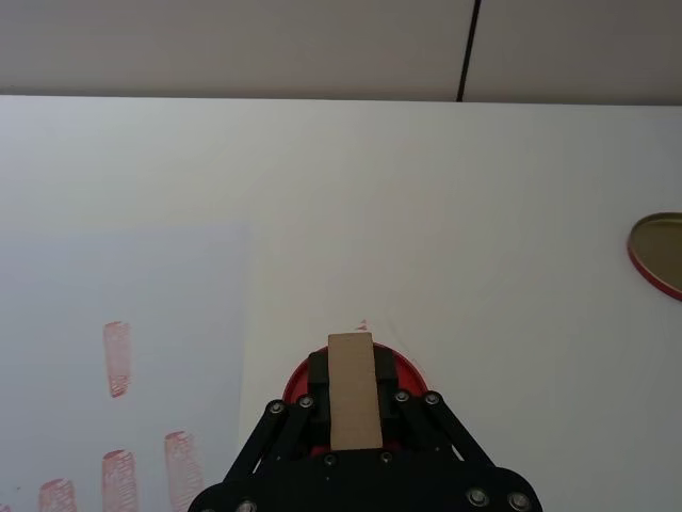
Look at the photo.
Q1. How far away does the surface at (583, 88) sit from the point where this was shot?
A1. 36.9 centimeters

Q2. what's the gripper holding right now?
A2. it's holding a tan rectangular block that looks like wood or cardboard.

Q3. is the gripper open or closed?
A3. it's closed around something between its fingers.

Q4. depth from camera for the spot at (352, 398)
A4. 16.4 centimeters

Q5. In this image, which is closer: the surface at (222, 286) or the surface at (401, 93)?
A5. the surface at (222, 286)

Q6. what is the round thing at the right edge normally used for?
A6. covering a jar or tin

